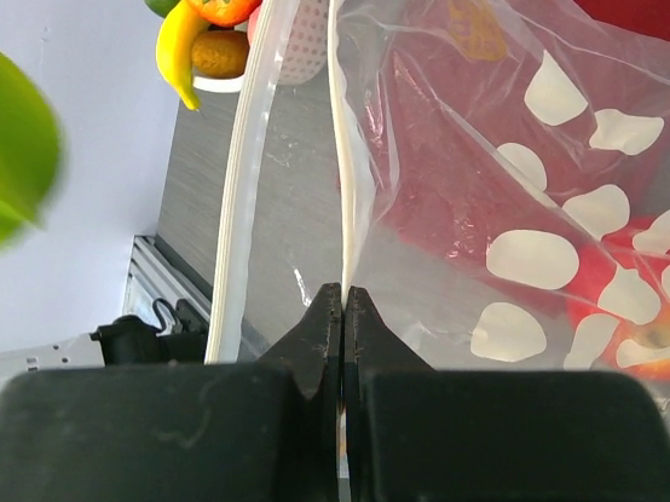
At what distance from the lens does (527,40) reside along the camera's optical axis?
10.33 inches

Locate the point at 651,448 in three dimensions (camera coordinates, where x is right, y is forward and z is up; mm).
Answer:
(21, 31, -13)

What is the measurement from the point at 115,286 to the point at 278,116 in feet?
1.704

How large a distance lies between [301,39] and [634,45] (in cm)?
27.4

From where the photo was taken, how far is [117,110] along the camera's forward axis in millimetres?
744

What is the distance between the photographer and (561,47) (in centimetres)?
26.1

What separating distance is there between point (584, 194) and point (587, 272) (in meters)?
0.046

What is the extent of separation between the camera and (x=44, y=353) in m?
0.511

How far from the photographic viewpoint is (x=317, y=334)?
99 millimetres

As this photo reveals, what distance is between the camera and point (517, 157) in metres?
0.265

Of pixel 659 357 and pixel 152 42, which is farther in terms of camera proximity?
pixel 152 42

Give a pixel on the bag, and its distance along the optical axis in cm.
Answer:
(547, 179), 26.3 cm

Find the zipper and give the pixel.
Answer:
[342, 131]

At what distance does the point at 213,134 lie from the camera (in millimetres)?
652

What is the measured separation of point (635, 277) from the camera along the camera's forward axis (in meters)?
0.238

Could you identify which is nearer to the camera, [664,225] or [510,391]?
[510,391]

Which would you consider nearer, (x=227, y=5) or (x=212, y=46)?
(x=227, y=5)

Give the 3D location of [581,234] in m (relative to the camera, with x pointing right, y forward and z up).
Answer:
(0.135, 0.253, 0.009)

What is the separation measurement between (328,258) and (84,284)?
0.562 metres
